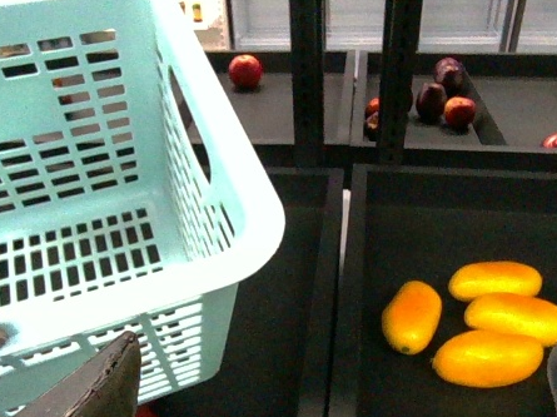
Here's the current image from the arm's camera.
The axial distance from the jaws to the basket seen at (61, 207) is 13.2in.
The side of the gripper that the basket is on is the left.
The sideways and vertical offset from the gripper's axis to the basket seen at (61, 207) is 9.1in left and 5.2in down.
